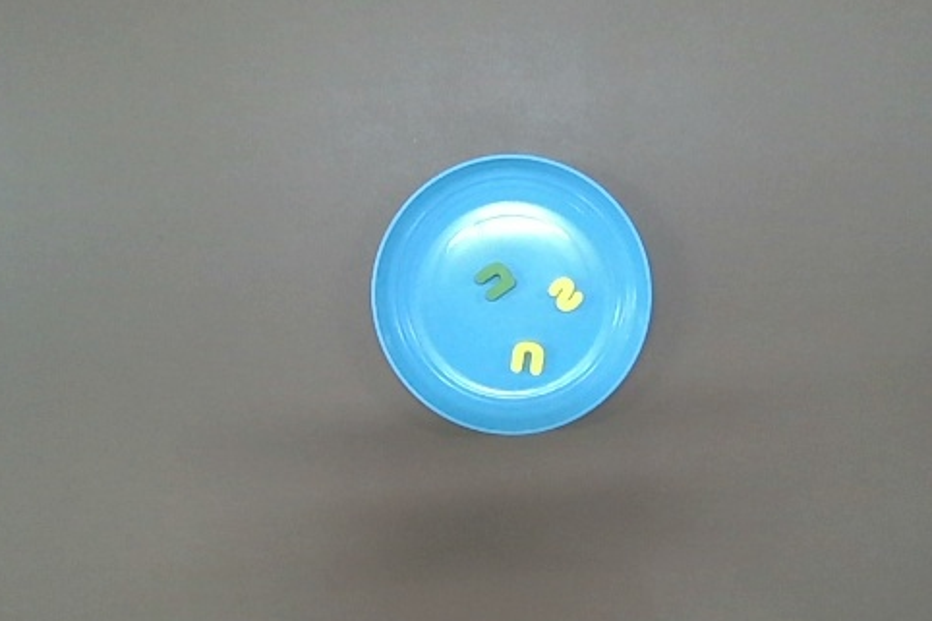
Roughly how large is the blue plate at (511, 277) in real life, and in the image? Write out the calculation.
True size ≈ 19.6 cm
Edges: (413, 392), (610, 195)
Size in pixels = √((610 − 413)² + (392 − 195)²) = 279 px
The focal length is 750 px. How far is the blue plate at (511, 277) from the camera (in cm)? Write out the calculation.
Distance = focal length × true size ÷ size in pixels = 750 × 19.6 ÷ 279 = 52.7 cm
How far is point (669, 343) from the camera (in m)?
0.56
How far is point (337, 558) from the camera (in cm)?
58.7
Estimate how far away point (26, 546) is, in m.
0.59
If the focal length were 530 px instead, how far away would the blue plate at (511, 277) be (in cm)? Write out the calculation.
Distance = focal length × true size ÷ size in pixels = 530 × 19.6 ÷ 279 = 37.2 cm
